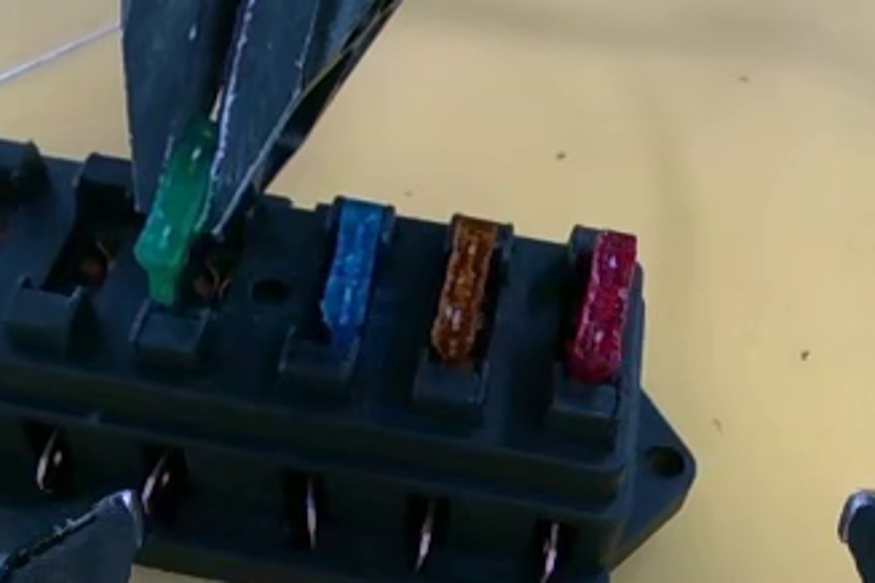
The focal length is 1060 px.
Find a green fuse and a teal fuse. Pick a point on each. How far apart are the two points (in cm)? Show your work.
Green fuse: at (183, 193), depth ~ 12.0 cm
Teal fuse: at (362, 220), depth ~ 13.3 cm
Gap in the image plane ~ 2.0 cm
Depth gap = 13.3 - 12.0 = 1.3 cm
Total distance = sqrt(gap in the image plane**2 + depth gap**2) = sqrt(2.0**2 + 1.3**2) = 2.4 cm
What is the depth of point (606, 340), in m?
0.13
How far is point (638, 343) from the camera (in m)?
0.14
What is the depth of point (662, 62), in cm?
21.4
